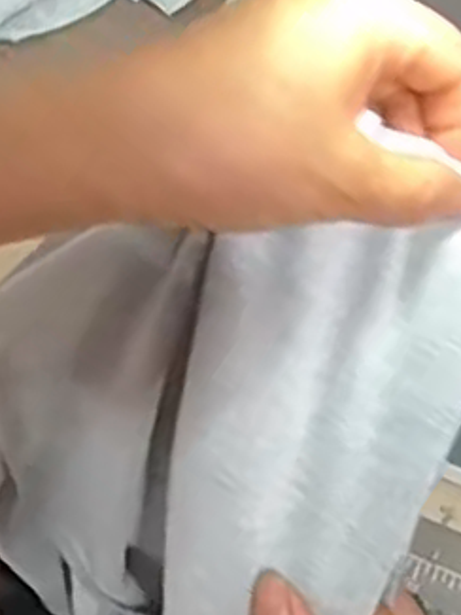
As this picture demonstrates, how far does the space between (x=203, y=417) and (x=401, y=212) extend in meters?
0.09

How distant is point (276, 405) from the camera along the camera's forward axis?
326mm

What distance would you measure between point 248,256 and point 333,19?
0.07 meters

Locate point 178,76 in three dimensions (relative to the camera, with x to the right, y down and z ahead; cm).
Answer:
(-1.2, -5.5, 25.9)

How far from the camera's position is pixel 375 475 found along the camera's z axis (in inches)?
12.80

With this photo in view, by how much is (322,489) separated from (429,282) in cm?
7.0

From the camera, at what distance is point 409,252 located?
325mm

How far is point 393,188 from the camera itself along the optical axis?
0.29 m

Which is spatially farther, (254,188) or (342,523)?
(342,523)

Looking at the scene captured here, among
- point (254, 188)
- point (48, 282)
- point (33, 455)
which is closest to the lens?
point (254, 188)

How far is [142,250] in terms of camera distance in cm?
33.9

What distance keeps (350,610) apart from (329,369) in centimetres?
6.9

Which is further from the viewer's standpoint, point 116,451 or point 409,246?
point 116,451

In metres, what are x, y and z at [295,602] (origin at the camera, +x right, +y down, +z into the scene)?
(0.020, 0.087, 0.330)

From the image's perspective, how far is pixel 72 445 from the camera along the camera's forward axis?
400mm

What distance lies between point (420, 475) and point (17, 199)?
0.460 feet

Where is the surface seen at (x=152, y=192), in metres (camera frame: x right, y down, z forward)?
(-0.019, -0.028, 0.265)

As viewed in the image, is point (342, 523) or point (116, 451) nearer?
point (342, 523)

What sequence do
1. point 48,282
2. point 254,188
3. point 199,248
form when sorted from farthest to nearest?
point 48,282 → point 199,248 → point 254,188

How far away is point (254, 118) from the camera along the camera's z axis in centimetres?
26.2

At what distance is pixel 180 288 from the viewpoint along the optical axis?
1.085ft

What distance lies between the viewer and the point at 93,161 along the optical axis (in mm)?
259

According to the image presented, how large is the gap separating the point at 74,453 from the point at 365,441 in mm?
123
